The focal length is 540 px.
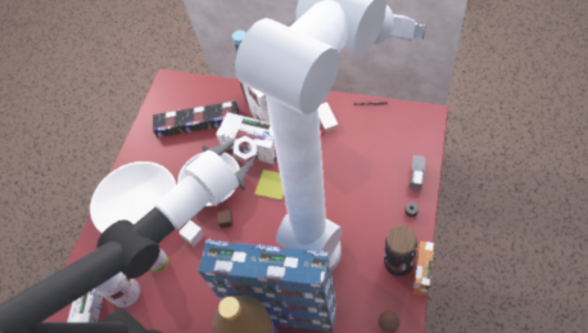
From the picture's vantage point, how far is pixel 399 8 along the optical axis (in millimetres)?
1406

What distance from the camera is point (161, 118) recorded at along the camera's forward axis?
1371 millimetres

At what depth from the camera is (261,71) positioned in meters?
0.661

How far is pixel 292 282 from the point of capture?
0.853 metres

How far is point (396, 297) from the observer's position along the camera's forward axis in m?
1.112

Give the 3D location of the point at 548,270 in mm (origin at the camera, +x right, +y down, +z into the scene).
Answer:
(817, 333, 1696)

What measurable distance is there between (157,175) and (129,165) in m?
0.069

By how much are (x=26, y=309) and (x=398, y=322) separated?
64.5cm

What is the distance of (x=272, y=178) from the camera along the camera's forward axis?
4.206 feet

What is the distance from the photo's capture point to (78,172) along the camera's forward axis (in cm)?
209.6

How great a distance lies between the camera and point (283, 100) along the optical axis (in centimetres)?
67.4

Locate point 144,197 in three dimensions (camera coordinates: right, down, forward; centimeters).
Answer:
(-34.4, 7.0, 129.7)

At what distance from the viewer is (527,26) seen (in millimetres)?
2210

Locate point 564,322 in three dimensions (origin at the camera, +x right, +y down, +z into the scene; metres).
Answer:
(0.823, 0.472, 1.614)
